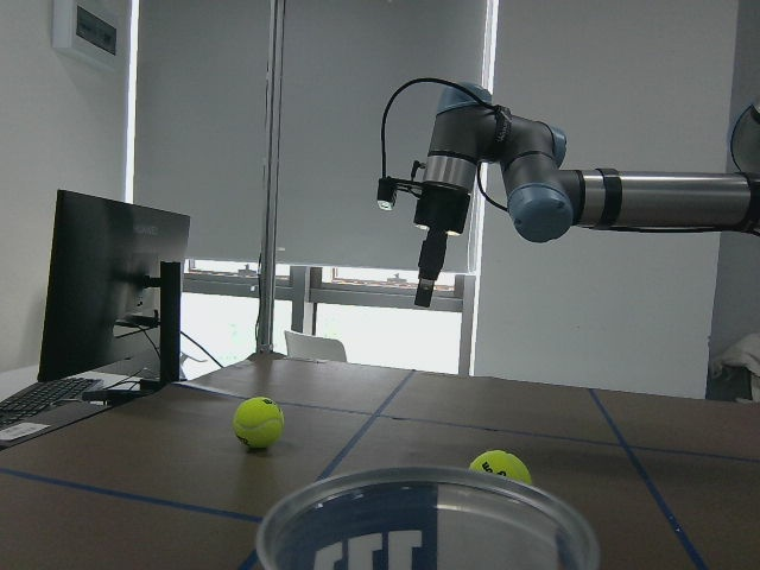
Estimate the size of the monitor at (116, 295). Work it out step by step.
Real span ≈ 31.5 cm
Endpoints: (109, 363), (126, 203)
Span in pixels = √((126 - 109)² + (363 - 203)²) = 161 px
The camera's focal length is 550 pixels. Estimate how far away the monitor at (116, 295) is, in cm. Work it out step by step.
Depth = focal length · real span / span in pixels = 550 · 31.5 / 161 = 107.6 cm
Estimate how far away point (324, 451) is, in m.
0.75
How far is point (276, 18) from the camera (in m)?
1.38
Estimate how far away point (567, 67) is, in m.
2.42
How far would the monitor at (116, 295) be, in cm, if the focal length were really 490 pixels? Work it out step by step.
Depth = focal length · real span / span in pixels = 490 · 31.5 / 161 = 95.9 cm
